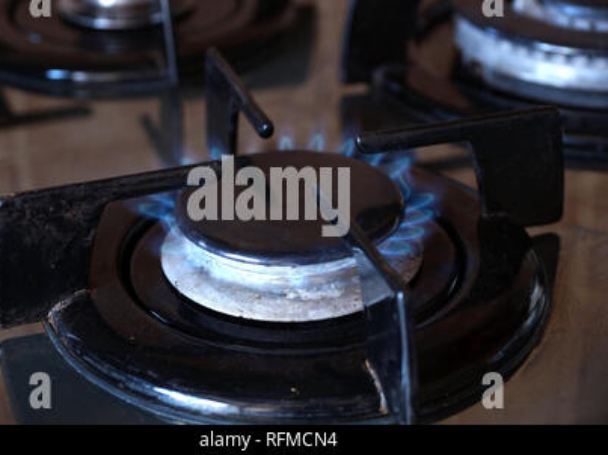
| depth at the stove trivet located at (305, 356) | 46.4 centimeters |
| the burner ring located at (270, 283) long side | 8.0 centimeters |
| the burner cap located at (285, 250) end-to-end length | 7.9 centimeters |
